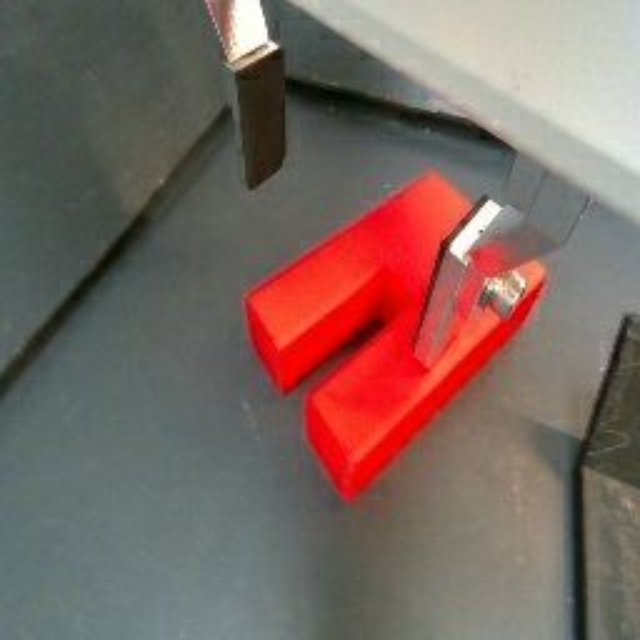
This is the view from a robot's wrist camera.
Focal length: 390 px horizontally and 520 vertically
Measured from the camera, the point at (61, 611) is 12 cm away.
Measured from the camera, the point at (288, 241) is 20 cm away.
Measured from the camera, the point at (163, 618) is 12 cm away.
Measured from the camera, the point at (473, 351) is 14 cm away.
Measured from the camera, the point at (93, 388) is 15 cm away.
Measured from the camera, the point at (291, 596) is 12 cm away.
